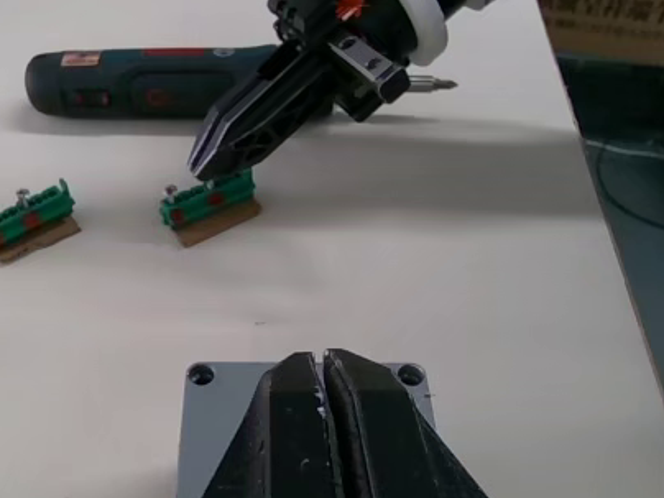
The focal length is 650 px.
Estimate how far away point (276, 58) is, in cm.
28.1
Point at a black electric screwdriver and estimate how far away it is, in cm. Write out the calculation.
Position in the image: (143, 79)
Edge pixels: (149, 48), (151, 117)
Size in the image = sqrt((151 - 149)**2 + (117 - 48)**2) = 69 px
True size ~ 3.6 cm
Distance from the camera = focal length * true size / size in the image = 650 * 3.6 / 69 = 33.9 cm
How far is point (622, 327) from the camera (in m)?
0.27
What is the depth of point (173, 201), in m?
0.30
